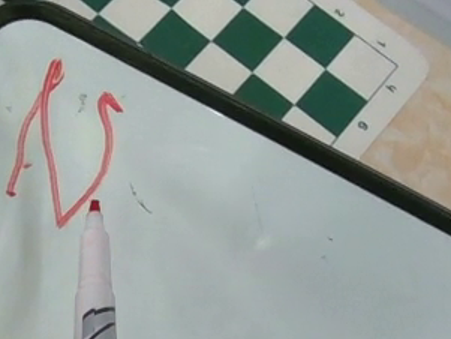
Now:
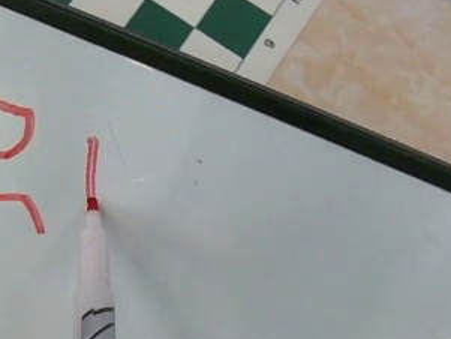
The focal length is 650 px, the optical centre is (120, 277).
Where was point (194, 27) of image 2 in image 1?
[293, 104]
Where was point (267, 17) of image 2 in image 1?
[363, 101]
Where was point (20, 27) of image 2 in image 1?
[188, 109]
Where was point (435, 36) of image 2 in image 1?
out of view
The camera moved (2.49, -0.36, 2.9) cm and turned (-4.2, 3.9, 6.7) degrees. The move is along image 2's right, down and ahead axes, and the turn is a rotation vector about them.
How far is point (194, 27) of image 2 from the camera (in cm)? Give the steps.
Match in image 1: (293, 104)
Lens distortion: small
Without the rotation = (293, 104) rotated by (4.2, -3.9, -6.7) degrees = (226, 38)
Parallax in x = 226 − 194 = 32 px
Pixels from centre = 226 − 120 = 106 px
Depth = (focal length × move right − pixels from centre × move ahead) / parallax = (650 × 2.49 − 106 × 2.9) / 32 = (1618.5 − 307.4) / 32 = 1311.1 / 32 = 41.0 cm
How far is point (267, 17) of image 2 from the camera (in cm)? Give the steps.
Match in image 1: (363, 101)
Lens distortion: small
Without the rotation = (363, 101) rotated by (4.2, -3.9, -6.7) degrees = (294, 28)
Parallax in x = 294 − 267 = 27 px
Pixels from centre = 294 − 120 = 174 px
Depth = (focal length × move right − pixels from centre × move ahead) / parallax = (650 × 2.49 − 174 × 2.9) / 27 = (1618.5 − 504.6) / 27 = 1113.9 / 27 = 41.3 cm
